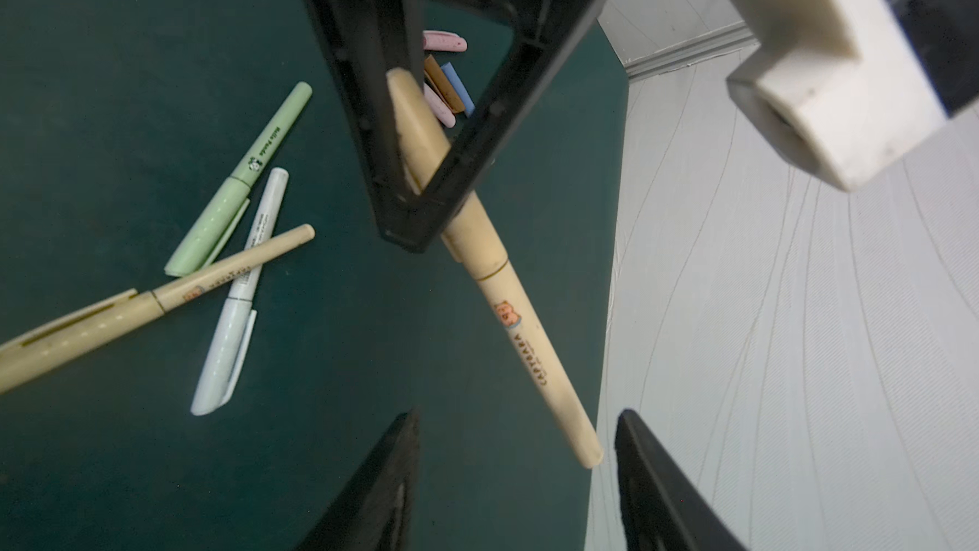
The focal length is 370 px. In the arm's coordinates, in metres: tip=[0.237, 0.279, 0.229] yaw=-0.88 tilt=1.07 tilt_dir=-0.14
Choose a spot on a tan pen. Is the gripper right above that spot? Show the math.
Tan pen: at (98, 320)
Spot straight below the gripper: (514, 432)
Offset right in the image: about -0.053 m
Offset up in the image: about 0.021 m
Image right, in the arm's axes = (cos(yaw), sin(yaw)) = (cos(-0.88), sin(-0.88)) = (0.637, -0.771)
Image up, in the arm's axes = (-sin(yaw), cos(yaw)) = (0.771, 0.637)
Move = offset right * image right + offset up * image up = -0.053 * (0.637, -0.771) + 0.021 * (0.771, 0.637) = (-0.018, 0.054) m
Goal = tip + move = (0.237, 0.279) + (-0.018, 0.054) = (0.219, 0.333) m
Length of the move = sqrt((-0.018)^2 + 0.054^2) = 0.057 m
Lined up (within 0.02 m)? 0.057 >= 0.02, so no
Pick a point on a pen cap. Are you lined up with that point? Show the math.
Pen cap: at (252, 165)
Spot straight below the gripper: (514, 432)
Offset right in the image: about -0.001 m
Offset up in the image: about 0.103 m
Image right, in the arm's axes = (cos(yaw), sin(yaw)) = (cos(-0.88), sin(-0.88)) = (0.637, -0.771)
Image up, in the arm's axes = (-sin(yaw), cos(yaw)) = (0.771, 0.637)
Move = offset right * image right + offset up * image up = -0.001 * (0.637, -0.771) + 0.103 * (0.771, 0.637) = (0.079, 0.066) m
Goal = tip + move = (0.237, 0.279) + (0.079, 0.066) = (0.316, 0.345) m
Length of the move = sqrt(0.079^2 + 0.066^2) = 0.103 m
Lined up (within 0.02 m)? 0.103 >= 0.02, so no
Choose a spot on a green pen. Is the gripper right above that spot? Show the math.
Green pen: at (208, 235)
Spot straight below the gripper: (514, 432)
Offset right in the image: about -0.017 m
Offset up in the image: about 0.061 m
Image right, in the arm's axes = (cos(yaw), sin(yaw)) = (cos(-0.88), sin(-0.88)) = (0.637, -0.771)
Image up, in the arm's axes = (-sin(yaw), cos(yaw)) = (0.771, 0.637)
Move = offset right * image right + offset up * image up = -0.017 * (0.637, -0.771) + 0.061 * (0.771, 0.637) = (0.036, 0.052) m
Goal = tip + move = (0.237, 0.279) + (0.036, 0.052) = (0.273, 0.331) m
Length of the move = sqrt(0.036^2 + 0.052^2) = 0.063 m
Lined up (within 0.02 m)? 0.063 >= 0.02, so no
